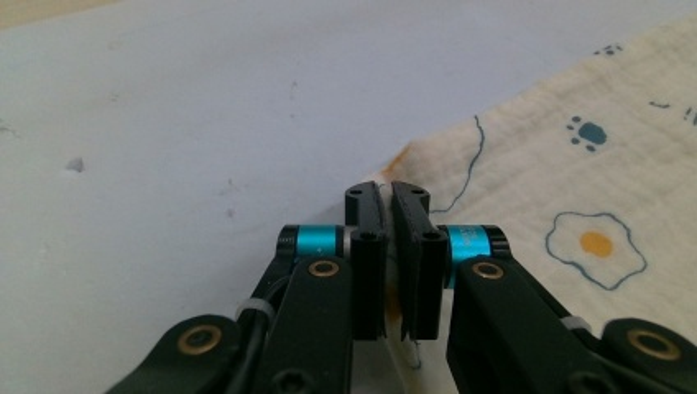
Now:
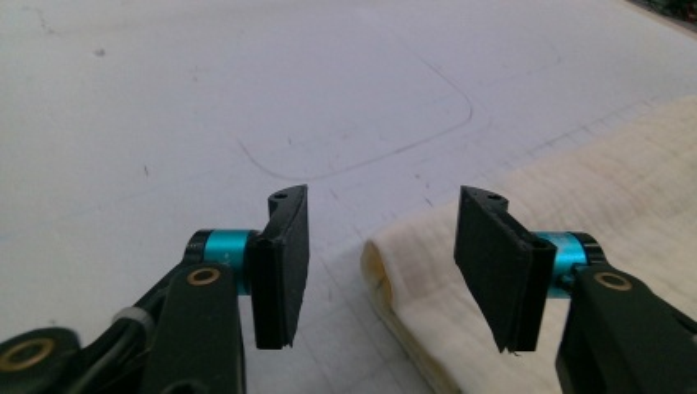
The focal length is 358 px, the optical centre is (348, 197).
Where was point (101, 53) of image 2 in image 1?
[78, 166]
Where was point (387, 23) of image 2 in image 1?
[516, 28]
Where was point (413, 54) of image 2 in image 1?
[574, 94]
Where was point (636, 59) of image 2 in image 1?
out of view
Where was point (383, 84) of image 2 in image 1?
[542, 175]
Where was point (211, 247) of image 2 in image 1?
on the gripper
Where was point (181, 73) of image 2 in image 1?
[207, 193]
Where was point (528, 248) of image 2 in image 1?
on the gripper
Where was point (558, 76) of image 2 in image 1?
out of view
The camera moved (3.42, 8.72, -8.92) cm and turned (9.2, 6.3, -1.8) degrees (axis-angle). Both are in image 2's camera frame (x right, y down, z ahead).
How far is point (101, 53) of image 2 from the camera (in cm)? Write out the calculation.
In image 1: (78, 166)
Lens distortion: small
With the camera's turn undone = (78, 166) rotated by (-9.2, -6.3, 1.8) degrees = (12, 214)
Parallax in y = 214 − 53 = 161 px
Pixels from centre = 214 − 197 = 17 px
Depth = (focal length × move down − pixels from centre × move ahead) / parallax = (358 × 8.72 − 17 × (-8.92)) / 161 = (3121.76 − (-151.64)) / 161 = 3273.4 / 161 = 20.3 cm
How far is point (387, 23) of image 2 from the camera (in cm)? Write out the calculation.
In image 1: (516, 28)
Lens distortion: small
With the camera's turn undone = (516, 28) rotated by (-9.2, -6.3, 1.8) degrees = (466, 104)
Parallax in y = 104 − 23 = 81 px
Pixels from centre = 104 − 197 = -93 px
Depth = (focal length × move down − pixels from centre × move ahead) / parallax = (358 × 8.72 − (-93) × (-8.92)) / 81 = (3121.76 − 829.56) / 81 = 2292.2 / 81 = 28.3 cm
